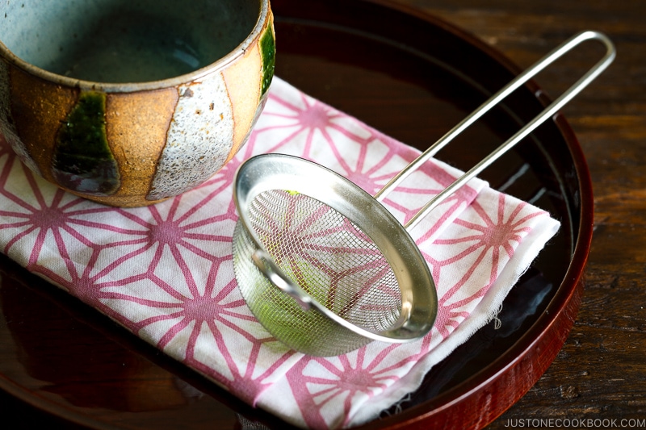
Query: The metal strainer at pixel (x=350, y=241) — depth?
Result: 13.4 inches.
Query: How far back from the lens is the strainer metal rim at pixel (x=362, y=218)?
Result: 13.3 inches.
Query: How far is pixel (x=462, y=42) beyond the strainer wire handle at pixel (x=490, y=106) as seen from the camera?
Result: 2.2 inches.
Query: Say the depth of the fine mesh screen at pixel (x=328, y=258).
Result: 13.4 inches.
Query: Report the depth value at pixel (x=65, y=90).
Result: 11.9 inches.
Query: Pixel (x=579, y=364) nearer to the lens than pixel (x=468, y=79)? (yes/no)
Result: Yes.
